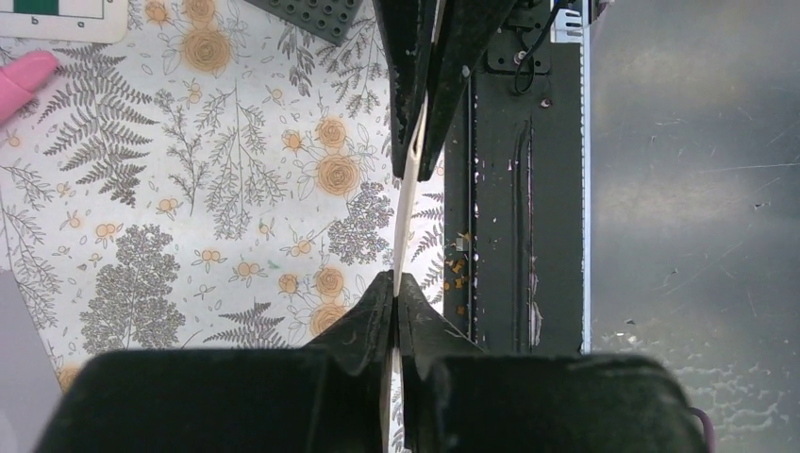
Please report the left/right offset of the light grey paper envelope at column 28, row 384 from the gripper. 33.4 cm left, roughly.
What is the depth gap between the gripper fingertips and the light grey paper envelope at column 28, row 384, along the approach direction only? Around 4.5 cm forward.
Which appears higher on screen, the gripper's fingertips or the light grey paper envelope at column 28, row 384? In the photo, the gripper's fingertips appear higher than the light grey paper envelope at column 28, row 384.
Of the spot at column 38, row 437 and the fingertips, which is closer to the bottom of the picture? The spot at column 38, row 437 is closer to the bottom edge than the fingertips.
